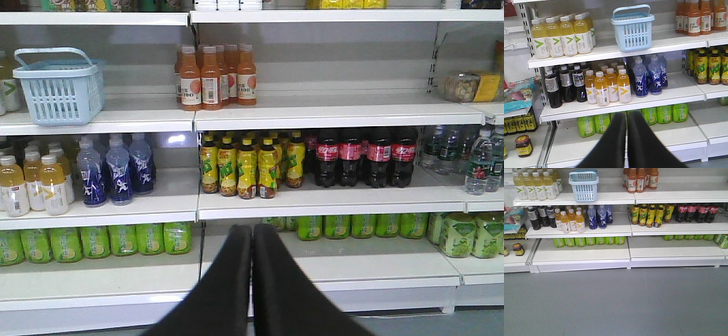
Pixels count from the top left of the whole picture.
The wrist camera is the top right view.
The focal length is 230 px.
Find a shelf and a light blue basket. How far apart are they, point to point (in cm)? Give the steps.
Shelf: pixel (668, 42), depth ~ 119.2 cm
Light blue basket: pixel (633, 29), depth ~ 106.4 cm
Difference across the image ~ 19.0 cm
Depth difference = 119.2 - 106.4 = 12.8 cm
Straight-line distance = sqrt(difference across the image**2 + depth difference**2) = sqrt(19.0**2 + 12.8**2) = 22.9 cm
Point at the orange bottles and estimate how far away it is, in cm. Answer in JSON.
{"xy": [703, 14], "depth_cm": 113.5}
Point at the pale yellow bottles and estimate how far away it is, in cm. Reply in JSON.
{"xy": [562, 35], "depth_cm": 109.0}
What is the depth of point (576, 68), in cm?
126.5
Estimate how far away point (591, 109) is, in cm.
122.4
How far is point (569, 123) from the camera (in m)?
1.562
